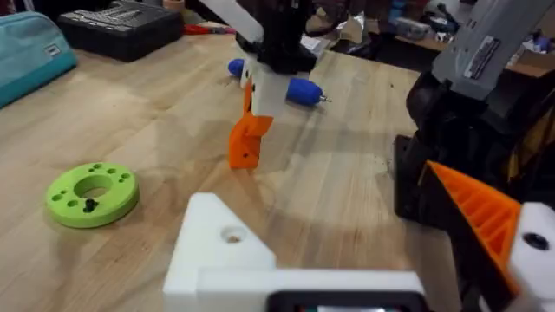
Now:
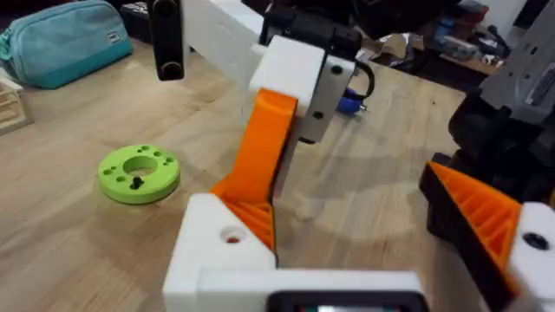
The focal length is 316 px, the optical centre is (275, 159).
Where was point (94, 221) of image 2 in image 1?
[47, 252]
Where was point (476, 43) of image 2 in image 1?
[428, 22]
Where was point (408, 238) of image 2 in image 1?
[378, 222]
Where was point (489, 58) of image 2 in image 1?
[441, 35]
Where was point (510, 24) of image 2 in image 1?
[457, 1]
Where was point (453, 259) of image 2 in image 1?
[423, 238]
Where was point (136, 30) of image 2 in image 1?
[78, 40]
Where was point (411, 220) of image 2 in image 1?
[379, 204]
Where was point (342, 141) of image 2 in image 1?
[305, 134]
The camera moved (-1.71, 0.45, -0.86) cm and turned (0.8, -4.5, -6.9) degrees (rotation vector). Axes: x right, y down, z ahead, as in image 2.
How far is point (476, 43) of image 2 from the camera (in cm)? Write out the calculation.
In image 1: (428, 22)
Lens distortion: small
Without the rotation = (428, 22) rotated by (-0.8, 4.5, 6.9) degrees = (475, 43)
Shift in x = 475 - 476 = -1 px, too small to triangulate
Depth ~ 166.2 cm
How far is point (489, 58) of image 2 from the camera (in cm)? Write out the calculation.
In image 1: (441, 35)
Lens distortion: small
Without the rotation = (441, 35) rotated by (-0.8, 4.5, 6.9) degrees = (487, 57)
Shift in x = 487 - 489 = -2 px, too small to triangulate
Depth ~ 154.1 cm
